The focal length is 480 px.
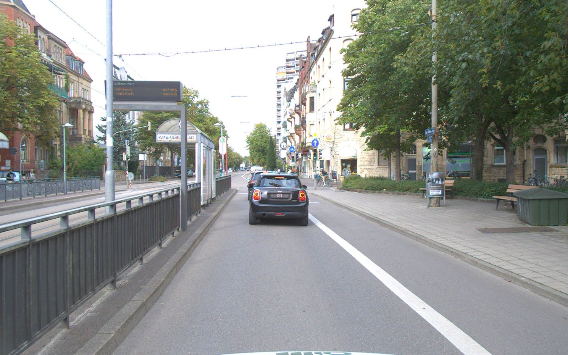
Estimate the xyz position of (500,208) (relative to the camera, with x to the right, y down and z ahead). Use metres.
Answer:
(7.11, 1.09, 16.05)

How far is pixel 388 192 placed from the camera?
86.6 ft

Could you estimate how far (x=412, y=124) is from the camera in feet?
104

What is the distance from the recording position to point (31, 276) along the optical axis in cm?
339

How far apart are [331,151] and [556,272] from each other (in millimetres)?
39855

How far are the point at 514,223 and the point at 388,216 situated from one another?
13.2ft

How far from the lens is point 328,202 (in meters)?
23.8

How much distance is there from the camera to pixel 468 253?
8869 mm

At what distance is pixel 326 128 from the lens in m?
55.3

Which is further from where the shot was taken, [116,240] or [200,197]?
[200,197]

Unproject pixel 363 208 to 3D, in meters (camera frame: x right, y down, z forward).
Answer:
(2.89, 1.25, 18.44)

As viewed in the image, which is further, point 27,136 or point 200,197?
point 27,136

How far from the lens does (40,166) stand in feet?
159

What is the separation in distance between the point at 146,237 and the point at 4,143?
15452mm

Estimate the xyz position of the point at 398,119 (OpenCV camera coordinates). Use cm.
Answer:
(644, -305, 2802)

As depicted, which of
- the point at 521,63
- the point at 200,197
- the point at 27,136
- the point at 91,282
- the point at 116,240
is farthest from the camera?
the point at 27,136

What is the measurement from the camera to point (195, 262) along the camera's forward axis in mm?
7875

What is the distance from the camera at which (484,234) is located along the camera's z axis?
34.8 feet

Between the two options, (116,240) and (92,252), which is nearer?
(92,252)

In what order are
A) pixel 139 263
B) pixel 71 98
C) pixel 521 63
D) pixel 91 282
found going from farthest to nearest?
pixel 71 98
pixel 521 63
pixel 139 263
pixel 91 282

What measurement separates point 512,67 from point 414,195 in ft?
39.8

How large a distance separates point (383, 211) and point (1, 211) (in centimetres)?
1390

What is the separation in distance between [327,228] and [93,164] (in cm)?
4762
